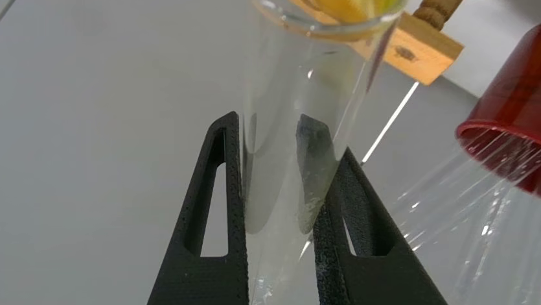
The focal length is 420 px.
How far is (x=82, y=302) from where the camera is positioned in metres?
0.40

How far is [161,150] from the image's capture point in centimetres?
40.9

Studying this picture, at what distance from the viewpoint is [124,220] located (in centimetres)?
40.6

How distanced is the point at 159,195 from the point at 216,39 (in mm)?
165

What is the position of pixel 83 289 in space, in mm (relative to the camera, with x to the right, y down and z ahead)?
(-185, 135, 401)

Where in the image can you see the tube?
(306, 80)

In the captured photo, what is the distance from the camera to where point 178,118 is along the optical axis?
1.349 feet

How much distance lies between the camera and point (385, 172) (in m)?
0.40

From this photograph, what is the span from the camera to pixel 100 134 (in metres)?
0.41

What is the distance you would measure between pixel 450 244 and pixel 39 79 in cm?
43.5

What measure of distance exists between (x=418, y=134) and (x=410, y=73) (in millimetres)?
207

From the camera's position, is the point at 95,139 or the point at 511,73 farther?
the point at 95,139

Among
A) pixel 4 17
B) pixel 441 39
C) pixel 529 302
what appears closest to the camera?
pixel 441 39

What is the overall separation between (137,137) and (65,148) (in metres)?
0.08

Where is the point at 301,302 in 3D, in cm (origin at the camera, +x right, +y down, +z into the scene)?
(2.8, 13.9, 39.3)

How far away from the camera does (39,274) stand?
15.89 inches

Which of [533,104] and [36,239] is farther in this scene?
[36,239]

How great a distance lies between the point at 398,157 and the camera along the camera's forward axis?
15.74 inches
